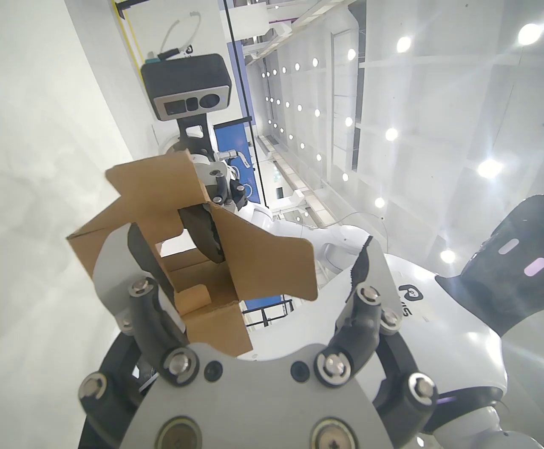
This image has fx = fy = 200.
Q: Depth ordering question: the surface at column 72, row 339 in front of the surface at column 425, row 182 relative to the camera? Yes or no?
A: yes
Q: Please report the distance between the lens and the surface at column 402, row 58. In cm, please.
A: around 334 cm
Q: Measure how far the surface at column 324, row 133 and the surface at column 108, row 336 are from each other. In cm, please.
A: around 651 cm
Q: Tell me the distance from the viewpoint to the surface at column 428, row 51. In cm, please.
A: around 294 cm
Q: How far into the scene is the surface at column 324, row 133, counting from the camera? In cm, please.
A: around 577 cm
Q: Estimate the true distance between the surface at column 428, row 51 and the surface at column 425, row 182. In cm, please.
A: around 213 cm
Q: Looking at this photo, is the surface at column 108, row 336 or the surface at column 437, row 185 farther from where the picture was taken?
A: the surface at column 437, row 185
